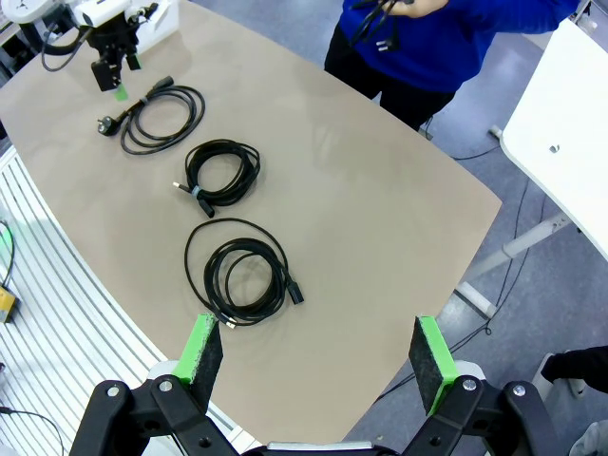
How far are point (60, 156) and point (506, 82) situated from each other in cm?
252.9

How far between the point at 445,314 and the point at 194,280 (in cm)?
123.6

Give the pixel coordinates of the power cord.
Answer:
[195, 108]

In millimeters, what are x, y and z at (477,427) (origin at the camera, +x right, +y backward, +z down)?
(54, -87, 61)

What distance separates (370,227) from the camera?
1.839 feet

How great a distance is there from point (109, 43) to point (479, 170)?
177.0 cm

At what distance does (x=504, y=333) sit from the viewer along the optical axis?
138.2cm

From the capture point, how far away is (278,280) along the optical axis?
1.673 feet

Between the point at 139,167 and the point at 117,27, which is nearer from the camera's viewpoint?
the point at 117,27

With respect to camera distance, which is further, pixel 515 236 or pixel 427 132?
pixel 427 132

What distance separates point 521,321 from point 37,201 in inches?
76.04

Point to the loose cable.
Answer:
[276,275]

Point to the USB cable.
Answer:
(233,181)

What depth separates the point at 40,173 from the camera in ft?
1.833

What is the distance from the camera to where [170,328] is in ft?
1.584

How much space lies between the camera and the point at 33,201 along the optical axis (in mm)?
686

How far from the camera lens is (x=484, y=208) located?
1.938 ft

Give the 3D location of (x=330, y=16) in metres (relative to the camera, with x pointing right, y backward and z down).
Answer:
(0.175, -2.094, -1.543)

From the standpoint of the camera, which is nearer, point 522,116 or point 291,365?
point 291,365

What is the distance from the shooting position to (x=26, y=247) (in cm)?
64.8
